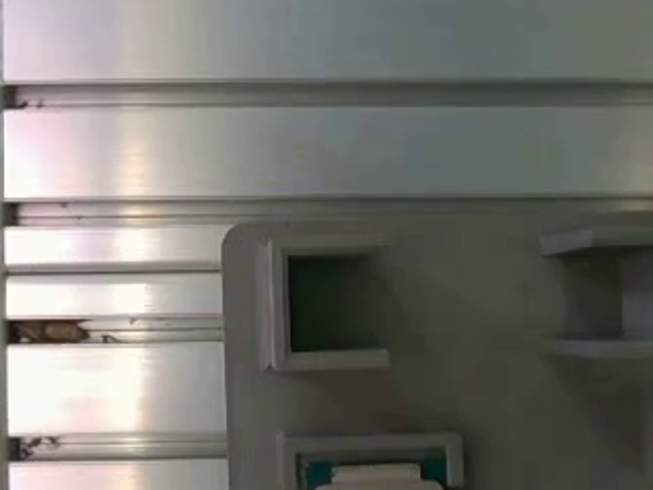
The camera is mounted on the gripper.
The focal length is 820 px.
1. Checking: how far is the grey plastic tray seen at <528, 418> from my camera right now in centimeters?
27.7 cm, roughly.
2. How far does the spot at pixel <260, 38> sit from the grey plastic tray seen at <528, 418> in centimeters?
15.8 cm
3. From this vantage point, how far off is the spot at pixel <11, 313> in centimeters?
Somewhere near 26.7 cm.
